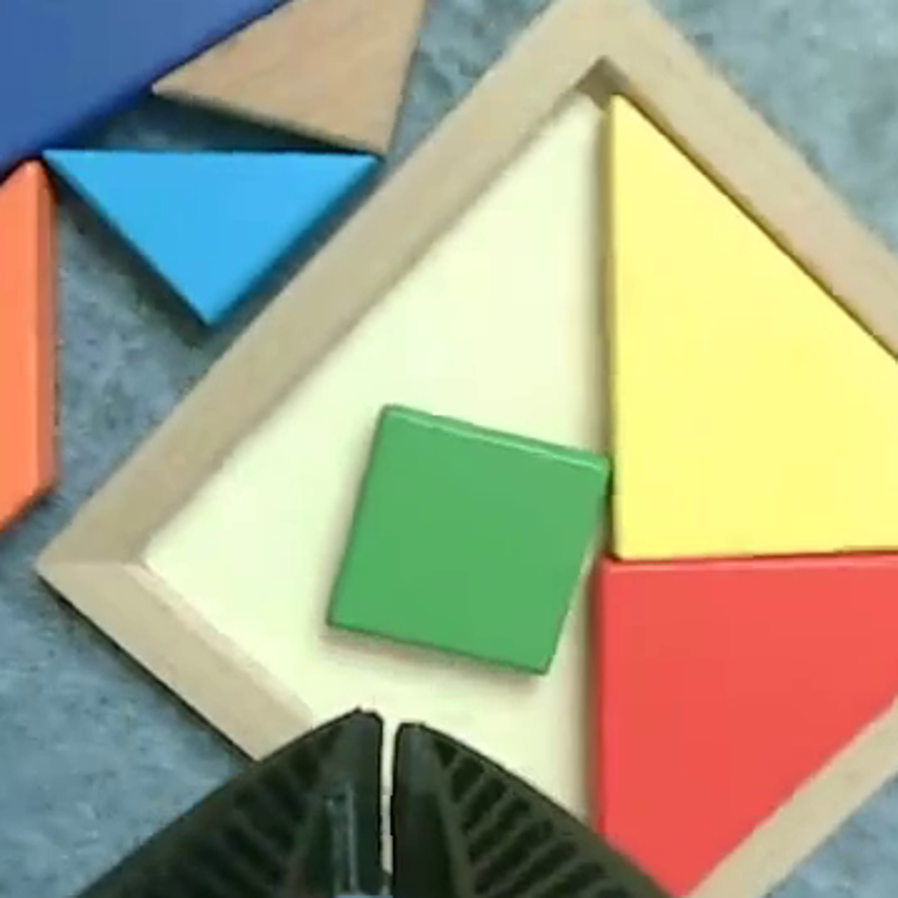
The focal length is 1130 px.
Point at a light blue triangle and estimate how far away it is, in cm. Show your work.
Pixel: (221, 213)
Opposite edges: (211, 151), (211, 323)
Size in pixels = 323 - 151 = 172 px
Actual size ≈ 2.4 cm
Distance from the camera = focal length * actual size / size in pixels = 1130 * 2.4 / 172 = 15.8 cm
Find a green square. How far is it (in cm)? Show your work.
Pixel: (471, 539)
Opposite edges: (354, 513), (585, 570)
Size in pixels = sqrt((585 - 354)^2 + (570 - 513)^2) = 238 px
Actual size ≈ 3.6 cm
Distance from the camera = focal length * actual size / size in pixels = 1130 * 3.6 / 238 = 17.1 cm
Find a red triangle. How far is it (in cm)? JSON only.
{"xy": [759, 671], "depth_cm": 17.2}
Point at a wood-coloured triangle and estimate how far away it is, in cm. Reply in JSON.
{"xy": [321, 63], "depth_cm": 16.0}
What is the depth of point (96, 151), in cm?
17.0
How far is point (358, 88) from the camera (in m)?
0.161
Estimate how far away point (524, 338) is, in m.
0.172
